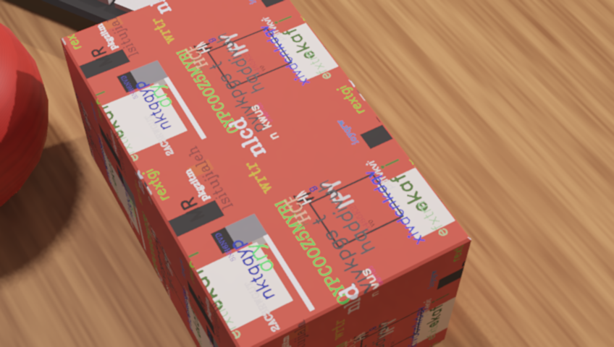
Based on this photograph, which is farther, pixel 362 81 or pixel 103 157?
pixel 362 81

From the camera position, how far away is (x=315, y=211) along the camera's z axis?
1.045 ft

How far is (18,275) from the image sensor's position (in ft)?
1.258

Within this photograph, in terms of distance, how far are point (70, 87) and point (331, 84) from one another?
13.7cm

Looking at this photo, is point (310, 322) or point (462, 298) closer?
point (310, 322)

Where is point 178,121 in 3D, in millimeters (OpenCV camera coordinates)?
(-41, -17, 337)

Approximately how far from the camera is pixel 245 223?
316 mm

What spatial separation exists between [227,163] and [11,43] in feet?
0.320

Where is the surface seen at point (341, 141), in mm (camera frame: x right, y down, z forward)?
(11, -10, 334)

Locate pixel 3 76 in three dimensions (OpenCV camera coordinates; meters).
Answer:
(-0.103, -0.033, 0.355)

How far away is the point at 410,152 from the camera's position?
418 mm

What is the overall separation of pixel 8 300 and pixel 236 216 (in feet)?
0.362

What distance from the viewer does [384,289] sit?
30.9 centimetres

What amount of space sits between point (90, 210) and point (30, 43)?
92 millimetres

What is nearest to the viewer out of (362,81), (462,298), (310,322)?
(310,322)

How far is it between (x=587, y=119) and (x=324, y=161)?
0.148 m

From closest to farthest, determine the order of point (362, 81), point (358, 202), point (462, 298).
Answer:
point (358, 202) < point (462, 298) < point (362, 81)

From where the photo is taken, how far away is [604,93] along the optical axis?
17.17 inches

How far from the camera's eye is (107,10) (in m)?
0.440

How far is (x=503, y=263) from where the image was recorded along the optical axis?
1.276 feet

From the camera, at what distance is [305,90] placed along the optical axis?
34.5 cm

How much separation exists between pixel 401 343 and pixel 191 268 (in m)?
0.083
